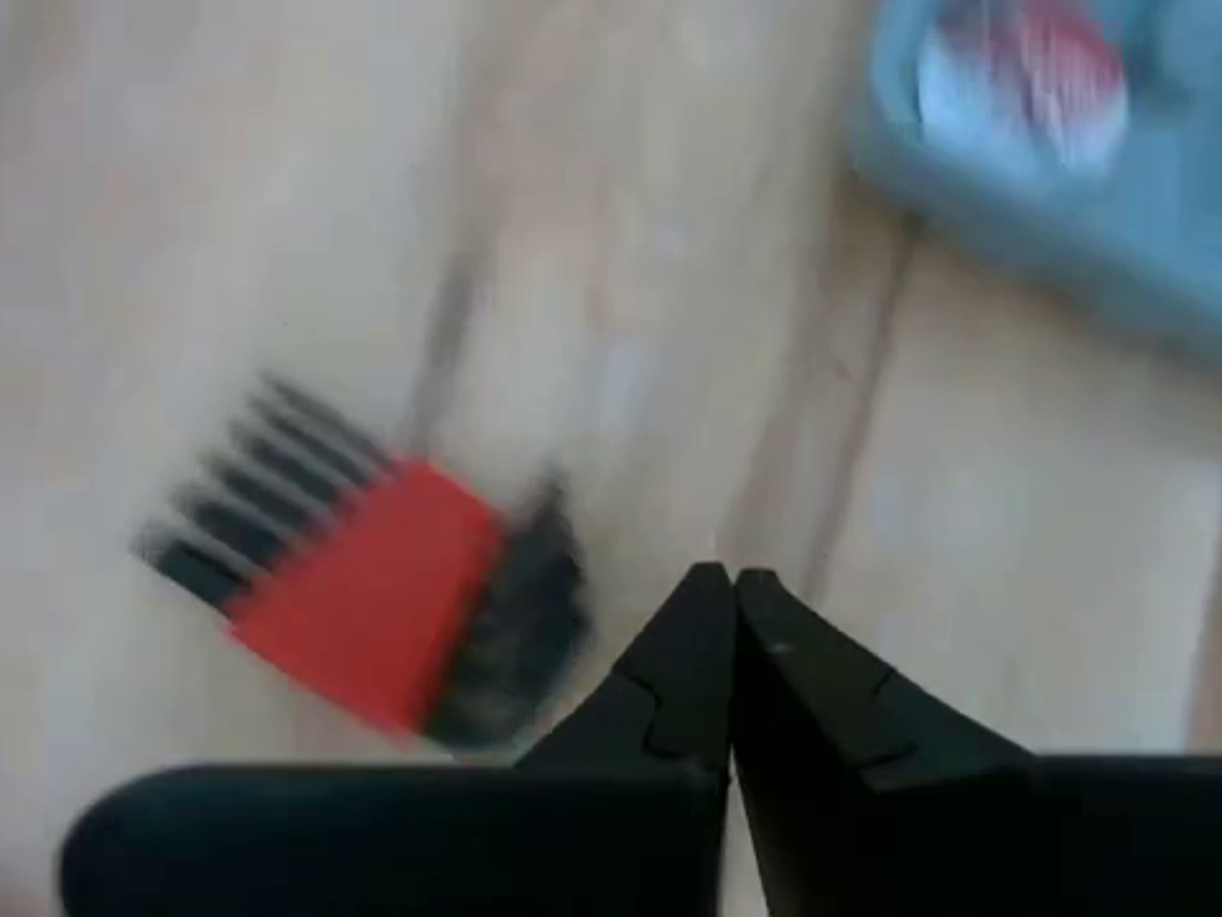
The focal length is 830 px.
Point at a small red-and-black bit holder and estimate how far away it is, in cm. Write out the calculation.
Pixel: (395, 597)
Opposite edges: (211, 457), (565, 664)
Size in the image = √((565 − 211)² + (664 − 457)²) = 410 px
True size ≈ 5.8 cm
Depth = focal length × true size ÷ size in the image = 830 × 5.8 ÷ 410 = 11.7 cm
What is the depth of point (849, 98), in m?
0.14
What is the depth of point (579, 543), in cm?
12.3
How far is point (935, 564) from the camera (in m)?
0.13
